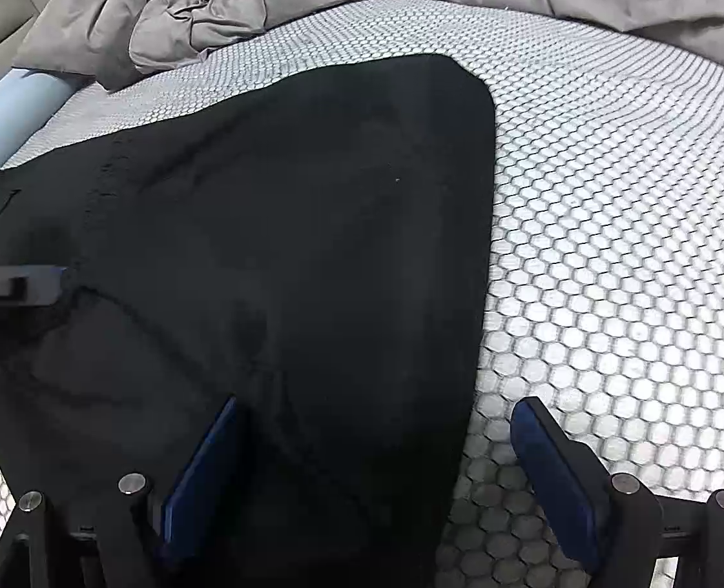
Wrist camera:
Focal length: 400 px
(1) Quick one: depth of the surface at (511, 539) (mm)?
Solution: 98 mm
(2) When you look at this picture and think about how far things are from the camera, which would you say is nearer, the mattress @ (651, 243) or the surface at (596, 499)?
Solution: The surface at (596, 499)
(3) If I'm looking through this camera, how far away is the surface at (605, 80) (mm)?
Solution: 232 mm
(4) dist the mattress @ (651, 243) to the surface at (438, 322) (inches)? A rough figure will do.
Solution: 4 in
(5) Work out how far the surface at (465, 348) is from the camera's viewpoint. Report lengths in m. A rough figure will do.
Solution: 0.13 m
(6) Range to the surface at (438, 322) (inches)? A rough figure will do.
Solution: 5 in
